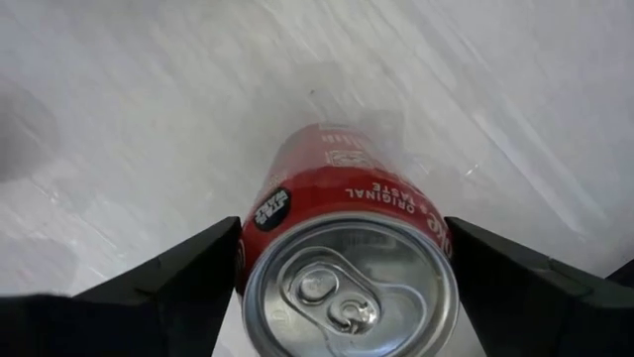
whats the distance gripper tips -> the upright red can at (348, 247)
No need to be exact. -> 3 centimetres
